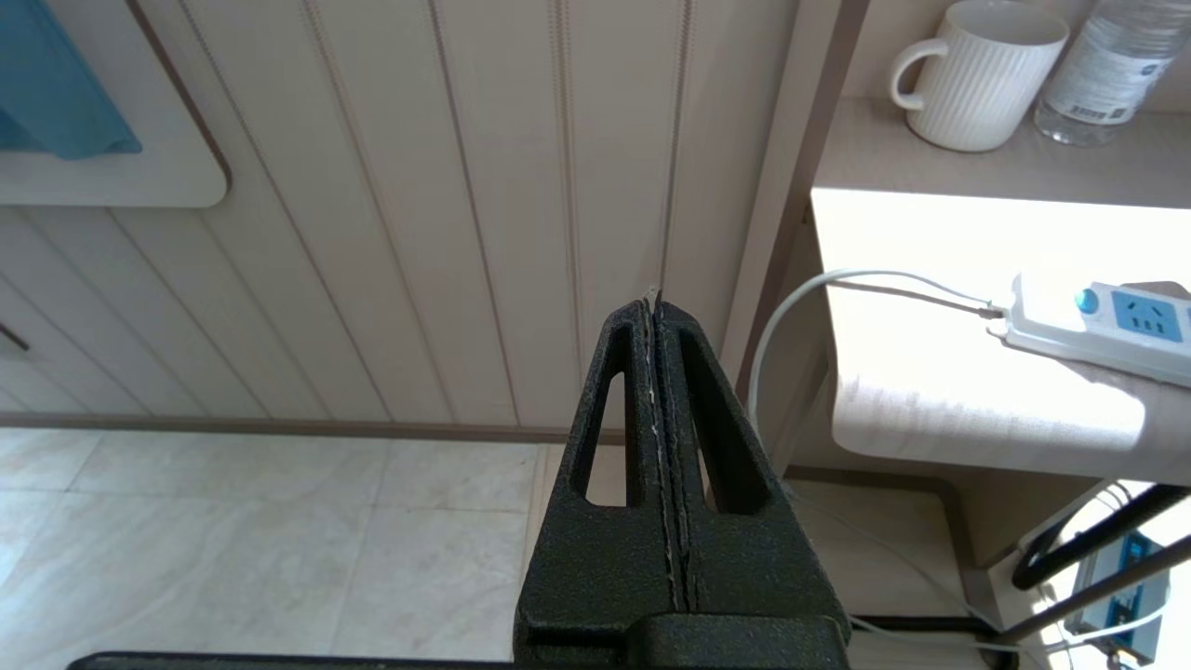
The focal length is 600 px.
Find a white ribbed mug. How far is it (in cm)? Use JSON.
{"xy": [994, 49], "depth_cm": 42.4}
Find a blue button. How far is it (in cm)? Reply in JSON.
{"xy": [1085, 299], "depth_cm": 35.2}
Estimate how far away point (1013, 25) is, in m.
0.46
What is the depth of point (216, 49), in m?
0.56
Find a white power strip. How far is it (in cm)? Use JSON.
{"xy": [1114, 327], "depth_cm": 34.0}
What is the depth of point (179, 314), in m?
0.85
